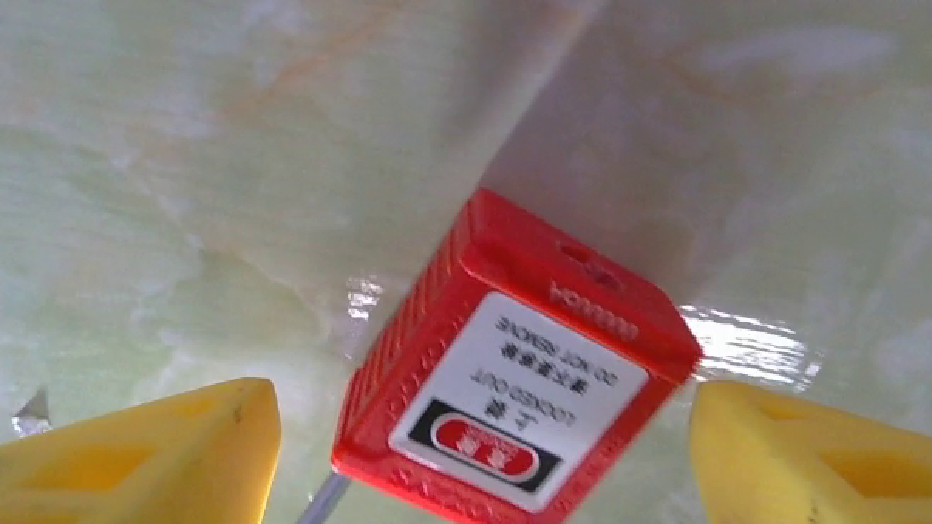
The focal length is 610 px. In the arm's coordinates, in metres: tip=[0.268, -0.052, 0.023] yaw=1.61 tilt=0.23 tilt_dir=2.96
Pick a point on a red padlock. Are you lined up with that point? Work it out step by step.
Red padlock: pixel (515, 391)
Where the gripper would land: (483, 371)
Error right in the image ~ 0.004 m
Error up in the image ~ 0.002 m
Image right, in the arm's axes = (cos(yaw), sin(yaw)) = (cos(1.61), sin(1.61)) = (-0.039, 0.999)
Image up, in the arm's axes = (-sin(yaw), cos(yaw)) = (-0.999, -0.039)
Move = error right * image right + error up * image up = 0.004 * (-0.039, 0.999) + 0.002 * (-0.999, -0.039) = (-0.002, 0.004) m
New position = tip + move = (0.268, -0.052) + (-0.002, 0.004) = (0.266, -0.048) m
Distance to move = sqrt((-0.002)**2 + 0.004**2) = 0.004 m
Lined up (within 0.02 m)? 0.004 < 0.02, so yes
